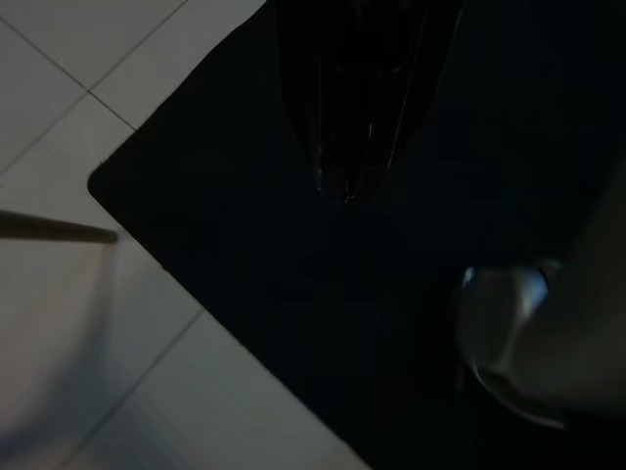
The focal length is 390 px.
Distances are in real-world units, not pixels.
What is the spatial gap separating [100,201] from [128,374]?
1.130 feet

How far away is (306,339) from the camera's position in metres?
0.624

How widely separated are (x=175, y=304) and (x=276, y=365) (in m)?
0.215

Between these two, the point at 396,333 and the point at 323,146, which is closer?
the point at 323,146

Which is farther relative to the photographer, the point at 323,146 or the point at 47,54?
the point at 47,54

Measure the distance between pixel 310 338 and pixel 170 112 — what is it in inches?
22.25

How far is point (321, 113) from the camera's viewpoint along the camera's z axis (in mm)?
71

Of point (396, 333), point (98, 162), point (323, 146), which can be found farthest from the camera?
point (98, 162)

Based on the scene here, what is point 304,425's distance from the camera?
0.588 meters

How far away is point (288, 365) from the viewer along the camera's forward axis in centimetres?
61.7

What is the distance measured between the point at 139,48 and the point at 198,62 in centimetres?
14.5

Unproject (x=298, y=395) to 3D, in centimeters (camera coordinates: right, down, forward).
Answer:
(-2.4, 24.0, 59.8)

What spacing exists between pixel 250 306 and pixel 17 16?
95.1 cm

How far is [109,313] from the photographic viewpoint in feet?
2.259

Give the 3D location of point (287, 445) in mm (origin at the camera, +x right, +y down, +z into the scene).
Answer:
(-41, 314, 589)

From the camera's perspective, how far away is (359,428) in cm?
56.9

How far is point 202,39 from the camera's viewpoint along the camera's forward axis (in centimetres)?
82.9

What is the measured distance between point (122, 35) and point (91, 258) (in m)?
0.525

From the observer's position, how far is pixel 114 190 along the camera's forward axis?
0.782 metres

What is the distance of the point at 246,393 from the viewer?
0.625 m

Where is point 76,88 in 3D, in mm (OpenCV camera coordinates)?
(-524, -333, 848)

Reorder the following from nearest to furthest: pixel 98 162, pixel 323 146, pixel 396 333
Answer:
1. pixel 323 146
2. pixel 396 333
3. pixel 98 162

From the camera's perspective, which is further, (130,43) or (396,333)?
(130,43)
